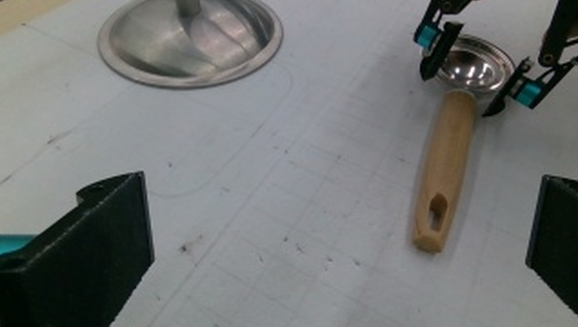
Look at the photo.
(1) the depth at the small steel ladle at (444, 162)?
Solution: 22.8 centimetres
(2) The spot at (395, 48) and the spot at (157, 188): which one is nearer to the camera?
Solution: the spot at (157, 188)
(3) What is the true 3D distance from the small steel ladle at (444, 162) to the spot at (157, 188)?
Solution: 16.7 centimetres
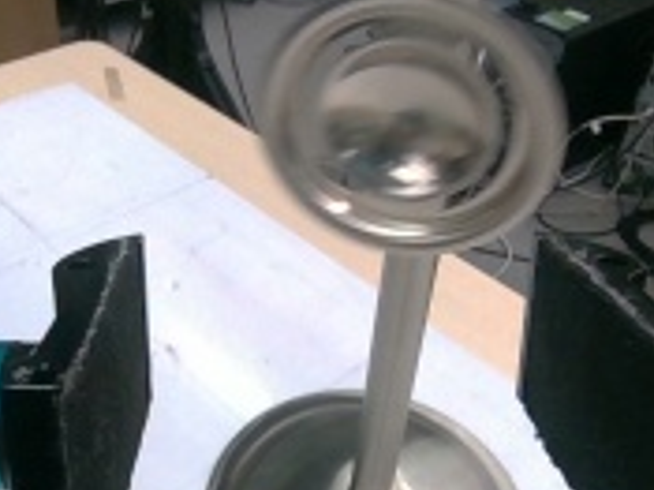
(4) the depth at the spot at (121, 132)?
Solution: 62.2 centimetres
(5) The pole at (390, 364) and the spot at (214, 349): which one is nearer to the camera?
Solution: the pole at (390, 364)
(6) What is the true 3D distance from the spot at (110, 69) to the pole at (390, 364)?
Solution: 52.4 centimetres
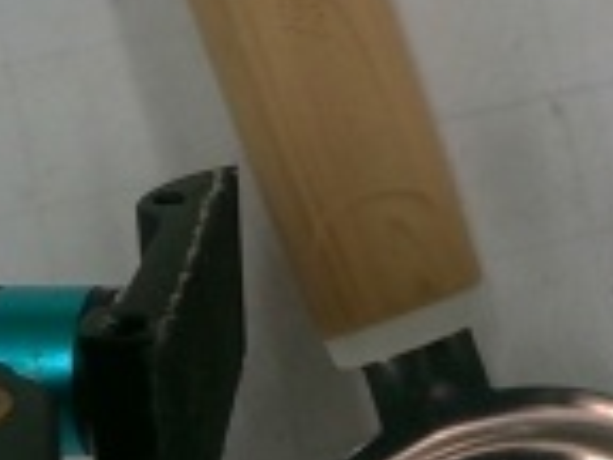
(7) the depth at the spot at (151, 112)?
Solution: 12.2 centimetres
(8) The spot at (189, 300) and the spot at (287, 185): which one is nearer to the camera?
Solution: the spot at (189, 300)
(9) What is the true 3D distance from the spot at (36, 70) to the spot at (189, 308)?
Solution: 5.7 centimetres
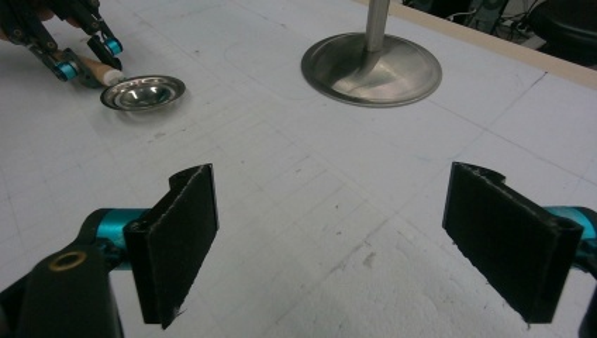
(10) the depth at the spot at (140, 228)?
Solution: 6.4 centimetres
(11) The spot at (106, 20) and the round slotted bowl at (142, 92): which one is nearer to the camera?
Solution: the round slotted bowl at (142, 92)
(12) What is the true 3D distance from the spot at (420, 209) to the round slotted bowl at (142, 92)?
Solution: 26.7 centimetres
